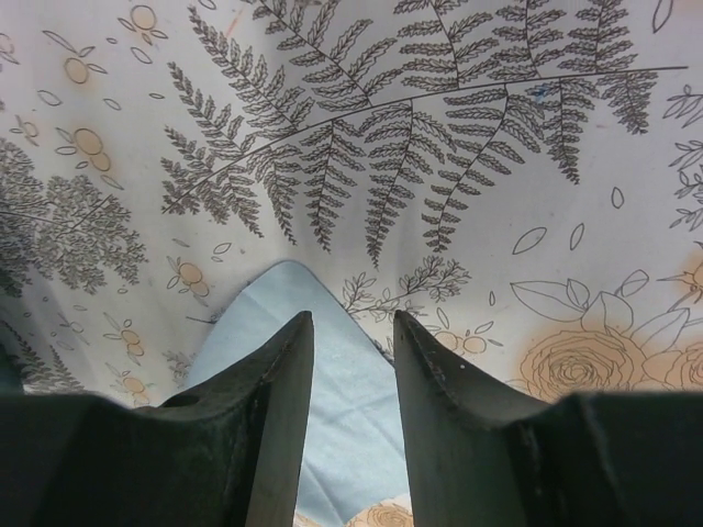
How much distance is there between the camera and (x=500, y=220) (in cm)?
13.1

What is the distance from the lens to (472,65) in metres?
0.112

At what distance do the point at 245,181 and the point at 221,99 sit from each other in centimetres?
2.7

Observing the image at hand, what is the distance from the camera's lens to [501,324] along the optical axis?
151 millimetres

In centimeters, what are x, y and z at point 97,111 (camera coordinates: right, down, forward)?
(-8.9, -5.4, 14.7)

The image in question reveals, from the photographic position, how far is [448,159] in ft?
0.413

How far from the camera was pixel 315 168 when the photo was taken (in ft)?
0.453

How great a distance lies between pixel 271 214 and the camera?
0.151 metres

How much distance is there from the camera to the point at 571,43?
0.104m

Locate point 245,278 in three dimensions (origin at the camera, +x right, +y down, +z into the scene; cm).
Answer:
(-4.3, 0.4, 16.9)

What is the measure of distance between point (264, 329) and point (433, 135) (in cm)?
10.6

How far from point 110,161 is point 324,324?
0.328ft

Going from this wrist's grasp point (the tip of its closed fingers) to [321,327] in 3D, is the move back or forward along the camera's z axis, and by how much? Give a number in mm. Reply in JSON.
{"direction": "forward", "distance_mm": 24}

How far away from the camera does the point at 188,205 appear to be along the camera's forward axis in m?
0.158

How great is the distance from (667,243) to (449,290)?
0.065 meters

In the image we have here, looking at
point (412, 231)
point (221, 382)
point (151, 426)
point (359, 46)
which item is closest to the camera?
point (151, 426)

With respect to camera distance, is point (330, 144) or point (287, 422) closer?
point (287, 422)

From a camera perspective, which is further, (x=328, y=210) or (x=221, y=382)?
(x=328, y=210)

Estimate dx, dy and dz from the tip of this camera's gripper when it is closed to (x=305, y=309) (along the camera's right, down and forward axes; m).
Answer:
(-0.018, -0.003, 0.021)

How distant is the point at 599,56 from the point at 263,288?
13.1 cm

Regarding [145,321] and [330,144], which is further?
[145,321]

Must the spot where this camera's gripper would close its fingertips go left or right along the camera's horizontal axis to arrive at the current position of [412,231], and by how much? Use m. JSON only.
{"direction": "right", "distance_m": 0.020}

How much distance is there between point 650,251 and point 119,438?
0.140 meters

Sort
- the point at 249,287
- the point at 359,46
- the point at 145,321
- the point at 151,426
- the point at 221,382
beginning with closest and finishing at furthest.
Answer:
the point at 151,426, the point at 221,382, the point at 359,46, the point at 249,287, the point at 145,321

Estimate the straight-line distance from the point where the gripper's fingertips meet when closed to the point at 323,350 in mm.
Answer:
36

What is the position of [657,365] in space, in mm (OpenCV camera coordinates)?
(102, 33, 144)

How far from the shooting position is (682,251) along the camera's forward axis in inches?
4.83
